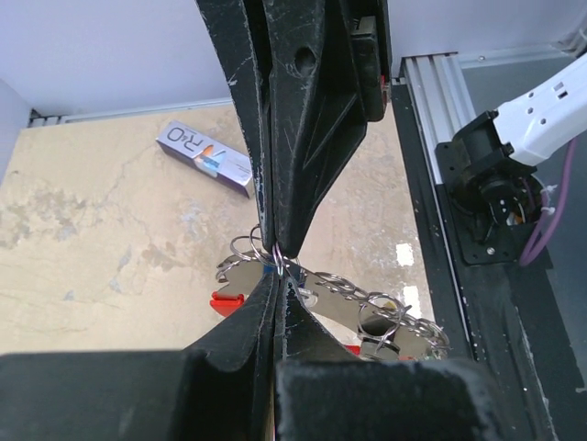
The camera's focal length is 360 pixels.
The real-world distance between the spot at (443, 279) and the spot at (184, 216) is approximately 397 mm.
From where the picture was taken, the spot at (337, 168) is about 174 mm away.
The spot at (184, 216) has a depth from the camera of 567 mm.
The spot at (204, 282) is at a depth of 518 mm.
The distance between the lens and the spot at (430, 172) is 559 mm.
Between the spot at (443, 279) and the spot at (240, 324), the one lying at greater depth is the spot at (443, 279).
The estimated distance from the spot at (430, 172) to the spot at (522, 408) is 334 mm.
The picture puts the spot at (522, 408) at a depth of 410 mm.
